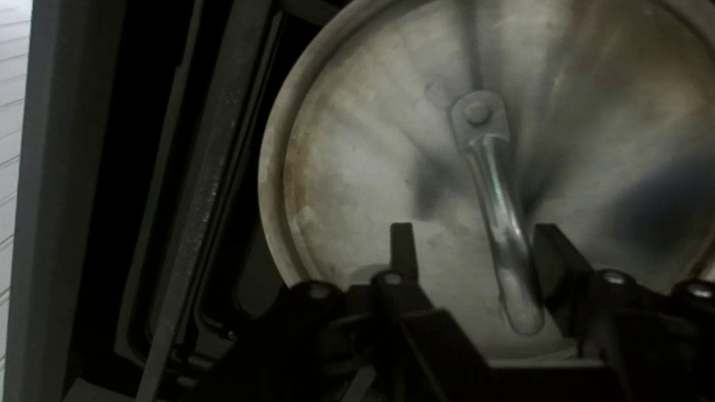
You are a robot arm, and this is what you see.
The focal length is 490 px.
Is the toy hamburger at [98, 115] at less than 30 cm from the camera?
Not found
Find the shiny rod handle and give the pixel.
[499, 189]
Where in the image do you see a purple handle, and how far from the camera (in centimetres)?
No purple handle in view
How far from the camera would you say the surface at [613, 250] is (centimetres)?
Approximately 17.8 cm
